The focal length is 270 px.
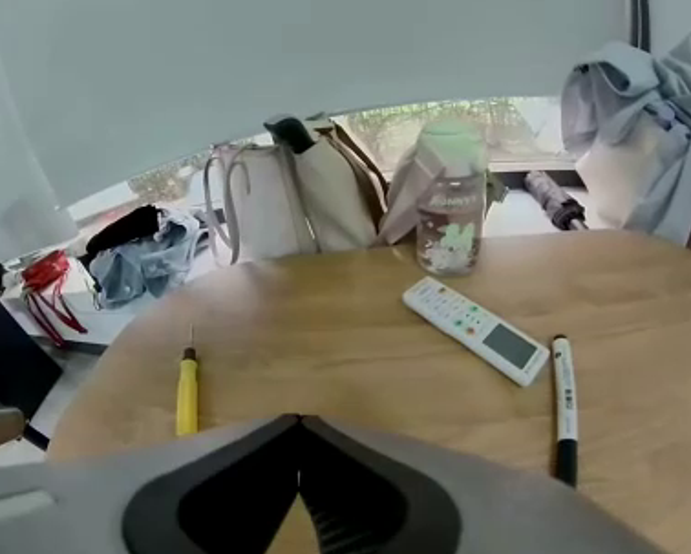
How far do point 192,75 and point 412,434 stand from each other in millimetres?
737

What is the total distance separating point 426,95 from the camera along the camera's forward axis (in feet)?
1.728

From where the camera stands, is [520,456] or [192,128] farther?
[192,128]

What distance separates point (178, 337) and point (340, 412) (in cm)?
25.1

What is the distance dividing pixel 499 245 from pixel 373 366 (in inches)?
10.59

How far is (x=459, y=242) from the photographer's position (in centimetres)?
31.0

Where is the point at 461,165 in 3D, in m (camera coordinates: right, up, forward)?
(0.118, 0.110, 0.260)

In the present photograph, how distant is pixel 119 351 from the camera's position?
318mm

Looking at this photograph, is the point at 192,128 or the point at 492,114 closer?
the point at 192,128

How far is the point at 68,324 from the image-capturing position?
0.699 m

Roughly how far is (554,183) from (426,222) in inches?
19.23

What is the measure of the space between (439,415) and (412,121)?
784 mm

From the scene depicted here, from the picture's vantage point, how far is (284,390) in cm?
25.3

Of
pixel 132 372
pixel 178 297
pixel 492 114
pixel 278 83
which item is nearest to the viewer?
pixel 132 372

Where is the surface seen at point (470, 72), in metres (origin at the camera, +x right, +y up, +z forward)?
(0.277, 0.428, 0.491)

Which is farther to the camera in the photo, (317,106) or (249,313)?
(317,106)

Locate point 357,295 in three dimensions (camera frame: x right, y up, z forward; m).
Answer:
(0.015, -0.023, 0.352)

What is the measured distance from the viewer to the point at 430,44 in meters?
0.458

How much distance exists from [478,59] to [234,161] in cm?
54.0

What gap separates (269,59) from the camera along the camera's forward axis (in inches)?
18.40

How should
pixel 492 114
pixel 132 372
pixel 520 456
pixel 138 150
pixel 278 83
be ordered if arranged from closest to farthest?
pixel 520 456
pixel 132 372
pixel 278 83
pixel 138 150
pixel 492 114

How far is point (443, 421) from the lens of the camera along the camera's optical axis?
0.211 metres

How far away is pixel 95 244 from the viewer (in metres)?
0.541
